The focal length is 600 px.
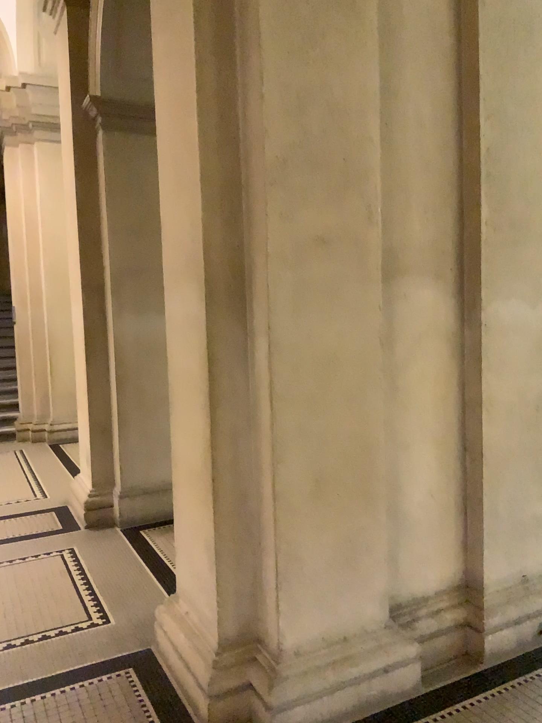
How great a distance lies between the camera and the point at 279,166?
2.23 m

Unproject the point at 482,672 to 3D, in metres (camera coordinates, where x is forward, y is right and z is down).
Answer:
(2.67, 0.95, 1.42)

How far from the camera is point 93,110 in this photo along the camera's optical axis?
4.39m

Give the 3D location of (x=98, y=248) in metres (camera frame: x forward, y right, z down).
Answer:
(4.53, -1.29, -0.79)

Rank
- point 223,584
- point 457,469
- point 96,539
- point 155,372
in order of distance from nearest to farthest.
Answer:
point 223,584
point 457,469
point 96,539
point 155,372

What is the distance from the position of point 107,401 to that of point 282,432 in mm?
2748

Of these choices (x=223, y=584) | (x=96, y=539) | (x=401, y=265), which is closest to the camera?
(x=223, y=584)

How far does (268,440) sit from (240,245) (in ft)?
2.54

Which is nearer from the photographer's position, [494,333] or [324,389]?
[324,389]

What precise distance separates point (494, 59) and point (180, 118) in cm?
150

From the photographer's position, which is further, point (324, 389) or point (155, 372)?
point (155, 372)

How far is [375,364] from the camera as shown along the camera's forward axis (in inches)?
98.6

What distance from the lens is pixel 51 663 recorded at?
2.78 metres

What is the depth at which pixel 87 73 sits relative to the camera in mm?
4359

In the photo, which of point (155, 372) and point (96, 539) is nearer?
point (96, 539)

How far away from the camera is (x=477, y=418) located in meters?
2.79

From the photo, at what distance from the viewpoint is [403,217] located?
8.60ft

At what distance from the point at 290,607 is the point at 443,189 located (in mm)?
1918

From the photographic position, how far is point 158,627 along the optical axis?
2.71 m

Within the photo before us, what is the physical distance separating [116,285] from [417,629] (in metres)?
3.19

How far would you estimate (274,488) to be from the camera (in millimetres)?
2289

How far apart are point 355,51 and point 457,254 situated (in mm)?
991

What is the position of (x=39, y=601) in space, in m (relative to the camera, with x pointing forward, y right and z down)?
(3.40, -1.31, 1.40)
